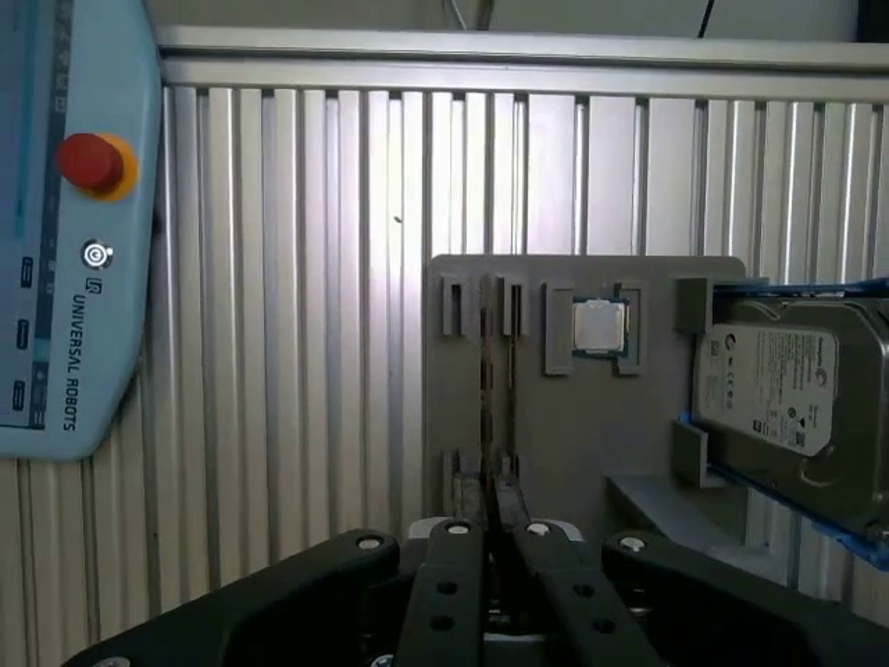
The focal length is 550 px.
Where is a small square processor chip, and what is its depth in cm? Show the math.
Position in the image: (597, 327)
Edges: (599, 299), (599, 355)
Size in pixels = 355 - 299 = 56 px
True size ≈ 3.5 cm
Distance from the camera = focal length × true size / size in pixels = 550 × 3.5 / 56 = 34.4 cm
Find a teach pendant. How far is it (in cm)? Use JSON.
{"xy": [70, 278], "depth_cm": 31.2}
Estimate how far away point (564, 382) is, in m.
0.353
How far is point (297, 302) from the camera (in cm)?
35.1
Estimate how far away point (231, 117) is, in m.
0.340
